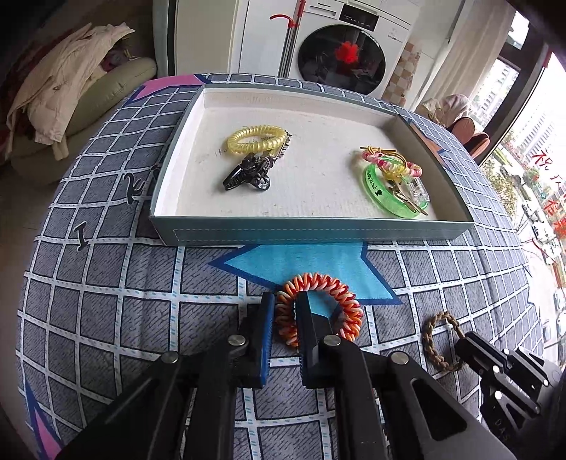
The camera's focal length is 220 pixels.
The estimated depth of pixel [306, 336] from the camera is 8.0 centimeters.
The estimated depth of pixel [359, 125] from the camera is 27.5 centimeters.
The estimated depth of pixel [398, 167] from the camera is 18.3 centimeters.
